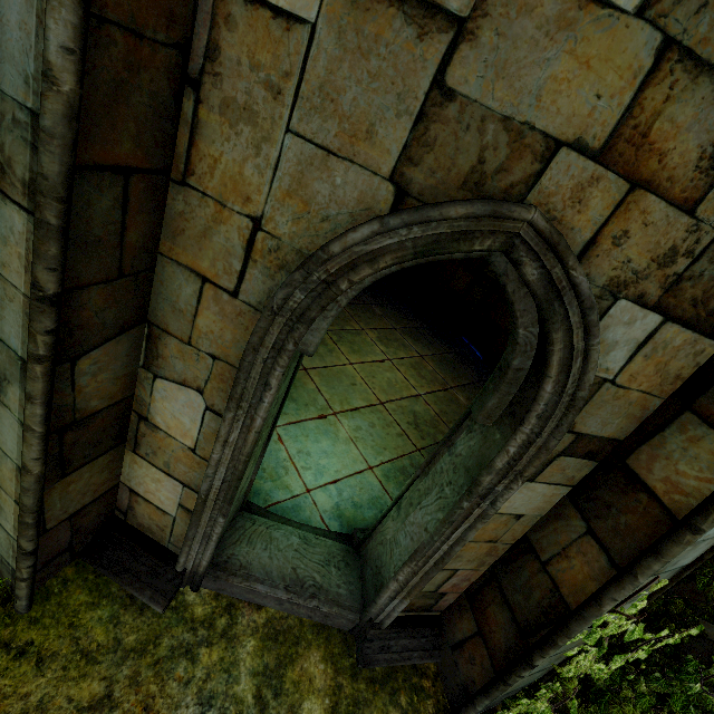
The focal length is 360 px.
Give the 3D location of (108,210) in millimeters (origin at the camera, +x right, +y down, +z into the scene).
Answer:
(-1200, -709, 1726)

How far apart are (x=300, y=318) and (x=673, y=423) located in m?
2.46

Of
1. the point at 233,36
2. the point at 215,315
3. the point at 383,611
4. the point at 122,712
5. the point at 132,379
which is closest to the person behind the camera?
the point at 233,36

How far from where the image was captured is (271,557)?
12.1ft

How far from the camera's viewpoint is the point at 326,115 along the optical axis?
1.58m

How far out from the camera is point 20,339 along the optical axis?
71.3 inches

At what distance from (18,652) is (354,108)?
4.33 metres

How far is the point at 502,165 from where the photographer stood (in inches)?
60.5

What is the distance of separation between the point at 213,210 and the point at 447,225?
4.02ft

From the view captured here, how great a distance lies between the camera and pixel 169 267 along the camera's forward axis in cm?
213

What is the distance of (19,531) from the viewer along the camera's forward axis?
7.81 ft

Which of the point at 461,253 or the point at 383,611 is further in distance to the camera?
the point at 383,611

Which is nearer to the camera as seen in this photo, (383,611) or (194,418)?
(194,418)

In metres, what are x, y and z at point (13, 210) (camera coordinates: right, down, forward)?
(-1.50, -0.64, 1.56)

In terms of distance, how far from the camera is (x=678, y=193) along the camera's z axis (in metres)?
1.57

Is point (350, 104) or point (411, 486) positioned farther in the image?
point (411, 486)

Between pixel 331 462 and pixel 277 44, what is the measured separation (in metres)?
4.71

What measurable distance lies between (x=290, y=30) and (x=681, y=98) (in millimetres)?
1588

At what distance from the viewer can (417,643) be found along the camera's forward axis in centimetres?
369

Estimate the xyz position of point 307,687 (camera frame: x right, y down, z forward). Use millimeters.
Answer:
(-451, 3008, 3246)

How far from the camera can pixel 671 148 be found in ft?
4.85

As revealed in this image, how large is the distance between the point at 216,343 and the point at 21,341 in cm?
93

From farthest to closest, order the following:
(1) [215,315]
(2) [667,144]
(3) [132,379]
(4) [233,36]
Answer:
(3) [132,379] → (1) [215,315] → (4) [233,36] → (2) [667,144]
